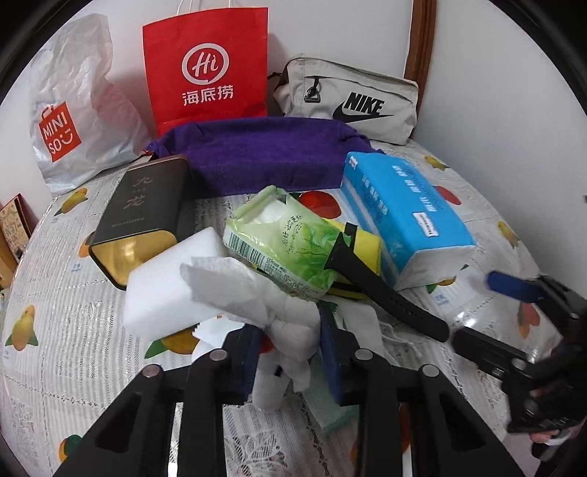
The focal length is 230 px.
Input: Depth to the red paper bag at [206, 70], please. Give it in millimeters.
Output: 278 millimeters.
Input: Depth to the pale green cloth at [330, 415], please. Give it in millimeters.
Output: 108 millimeters.
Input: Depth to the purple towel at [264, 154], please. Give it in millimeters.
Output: 325 millimeters.
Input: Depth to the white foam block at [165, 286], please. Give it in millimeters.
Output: 118 millimeters.
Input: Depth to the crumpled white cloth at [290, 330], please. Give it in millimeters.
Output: 106 millimeters.
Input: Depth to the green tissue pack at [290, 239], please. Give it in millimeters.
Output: 142 millimeters.
